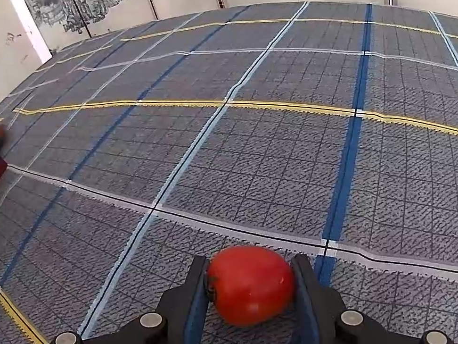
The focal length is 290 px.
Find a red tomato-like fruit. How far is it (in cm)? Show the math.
Position in the image: (250, 285)
Endpoints: (211, 297), (290, 267)
Size in the image = √((290 − 211)² + (297 − 267)²) = 85 px
True size ≈ 3.2 cm
Distance = focal length × true size ÷ size in the image = 290 × 3.2 ÷ 85 = 10.9 cm
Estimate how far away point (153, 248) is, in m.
0.154
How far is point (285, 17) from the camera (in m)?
0.367
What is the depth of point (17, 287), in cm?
15.2
